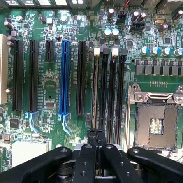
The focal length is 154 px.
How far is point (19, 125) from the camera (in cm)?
20.2
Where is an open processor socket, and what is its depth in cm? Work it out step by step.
Position in the image: (157, 125)
Opposite edges: (158, 151), (161, 92)
Apparent size = √((161 - 158)² + (151 - 92)²) = 59 px
Real size ≈ 7.2 cm
Depth = focal length × real size / apparent size = 154 × 7.2 / 59 = 18.8 cm
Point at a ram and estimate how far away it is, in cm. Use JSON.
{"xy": [95, 94], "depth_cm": 19.1}
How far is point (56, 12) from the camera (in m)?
0.193
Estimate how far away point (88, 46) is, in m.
0.192
